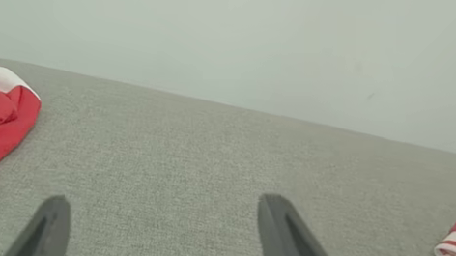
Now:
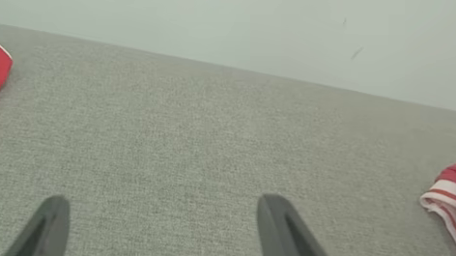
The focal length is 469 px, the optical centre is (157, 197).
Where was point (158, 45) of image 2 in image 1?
[177, 85]
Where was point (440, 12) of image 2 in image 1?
[453, 58]
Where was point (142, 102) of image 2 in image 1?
[164, 146]
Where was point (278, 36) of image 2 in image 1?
[294, 78]
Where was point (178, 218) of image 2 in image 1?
out of view
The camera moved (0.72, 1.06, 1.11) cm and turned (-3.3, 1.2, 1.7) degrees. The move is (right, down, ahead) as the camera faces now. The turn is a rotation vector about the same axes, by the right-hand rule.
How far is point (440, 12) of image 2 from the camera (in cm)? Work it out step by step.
In image 1: (453, 58)
Lens distortion: too large to triangulate
Depth ≈ 60.1 cm
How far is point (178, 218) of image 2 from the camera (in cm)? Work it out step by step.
In image 1: out of view, so can't triangulate
Depth ≈ 25.2 cm
